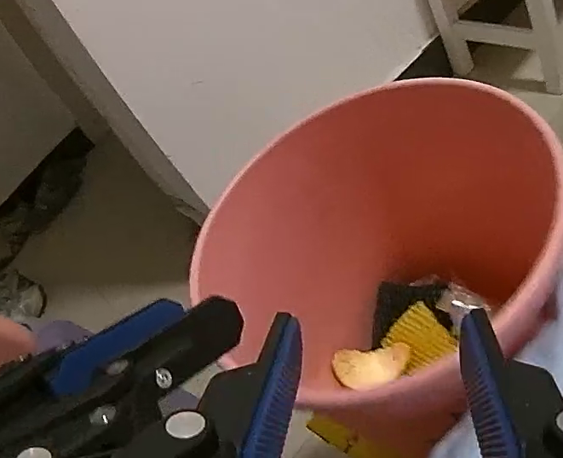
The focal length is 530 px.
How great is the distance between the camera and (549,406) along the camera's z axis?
79mm

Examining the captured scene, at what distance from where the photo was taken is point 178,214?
4.382ft

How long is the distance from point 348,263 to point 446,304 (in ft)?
0.280

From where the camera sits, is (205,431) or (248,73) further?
(248,73)

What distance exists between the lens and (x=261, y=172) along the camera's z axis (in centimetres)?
36.0

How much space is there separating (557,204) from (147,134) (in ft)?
2.289

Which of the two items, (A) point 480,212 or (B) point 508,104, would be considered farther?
(A) point 480,212

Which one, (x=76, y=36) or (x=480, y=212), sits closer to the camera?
(x=480, y=212)

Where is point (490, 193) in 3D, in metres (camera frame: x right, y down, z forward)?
(0.136, -0.023, 0.324)

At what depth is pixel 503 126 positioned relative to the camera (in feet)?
0.923

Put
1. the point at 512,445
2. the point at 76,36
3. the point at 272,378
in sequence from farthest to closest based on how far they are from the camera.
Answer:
1. the point at 76,36
2. the point at 272,378
3. the point at 512,445

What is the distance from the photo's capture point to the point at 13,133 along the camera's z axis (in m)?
1.774

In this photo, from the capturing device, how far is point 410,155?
0.360 m

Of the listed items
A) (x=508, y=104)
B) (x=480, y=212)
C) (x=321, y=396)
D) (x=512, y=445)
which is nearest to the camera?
(x=512, y=445)

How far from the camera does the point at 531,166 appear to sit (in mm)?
262

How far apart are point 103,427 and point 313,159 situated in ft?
0.960

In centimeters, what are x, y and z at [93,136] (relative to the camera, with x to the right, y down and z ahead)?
(-74.5, -34.2, 194.0)

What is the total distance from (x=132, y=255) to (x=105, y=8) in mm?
754

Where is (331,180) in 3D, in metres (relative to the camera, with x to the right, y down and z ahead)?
(0.037, -0.035, 0.381)

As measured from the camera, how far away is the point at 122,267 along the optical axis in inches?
52.07

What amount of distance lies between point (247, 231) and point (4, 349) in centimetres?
36.3

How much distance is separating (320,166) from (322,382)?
0.528 feet

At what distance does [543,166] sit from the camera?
0.245 metres
